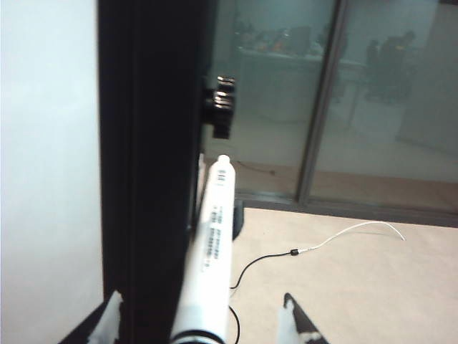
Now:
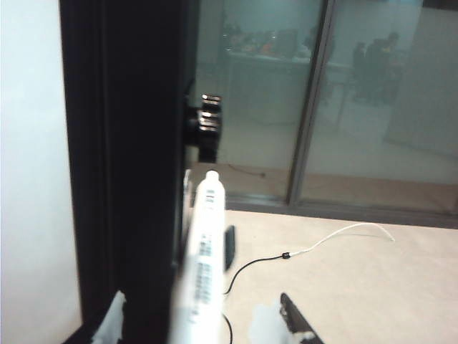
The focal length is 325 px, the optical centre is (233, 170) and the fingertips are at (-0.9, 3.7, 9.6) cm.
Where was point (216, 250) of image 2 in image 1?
[226, 219]
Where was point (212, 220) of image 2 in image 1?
[223, 194]
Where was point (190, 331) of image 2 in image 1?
[202, 278]
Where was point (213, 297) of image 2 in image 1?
[222, 255]
